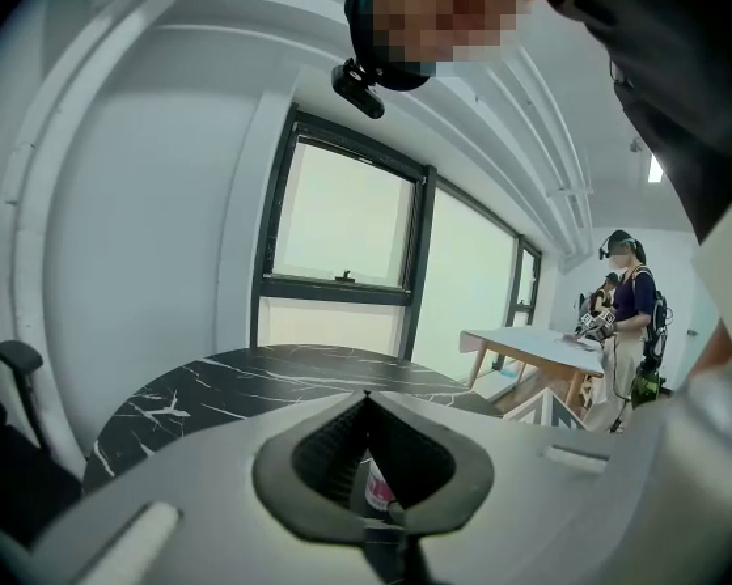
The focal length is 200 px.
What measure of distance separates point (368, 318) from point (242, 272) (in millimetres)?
776

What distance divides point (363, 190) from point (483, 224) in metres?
1.259

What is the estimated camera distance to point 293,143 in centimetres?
79.1

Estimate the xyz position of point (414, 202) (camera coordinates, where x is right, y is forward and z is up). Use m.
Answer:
(0.311, 1.199, 0.585)

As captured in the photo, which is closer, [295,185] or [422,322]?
[295,185]

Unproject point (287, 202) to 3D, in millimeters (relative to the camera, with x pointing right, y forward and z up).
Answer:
(-380, 881, 440)

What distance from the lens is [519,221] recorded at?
1662 millimetres

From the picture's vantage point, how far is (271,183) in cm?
75.7

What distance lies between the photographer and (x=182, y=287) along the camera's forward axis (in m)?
0.459

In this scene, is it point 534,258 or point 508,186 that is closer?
point 508,186

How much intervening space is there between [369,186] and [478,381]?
6.947ft

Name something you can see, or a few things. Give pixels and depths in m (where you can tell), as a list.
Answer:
- wooden table (538, 347): 0.895 m
- container (376, 487)

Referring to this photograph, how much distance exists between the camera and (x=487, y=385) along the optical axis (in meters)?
1.762

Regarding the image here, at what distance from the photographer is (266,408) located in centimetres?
32.2

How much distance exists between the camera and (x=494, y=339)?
1020 millimetres

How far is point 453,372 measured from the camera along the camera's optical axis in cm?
167.7

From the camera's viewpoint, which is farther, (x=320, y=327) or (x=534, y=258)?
(x=534, y=258)

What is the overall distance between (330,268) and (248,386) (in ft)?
2.479
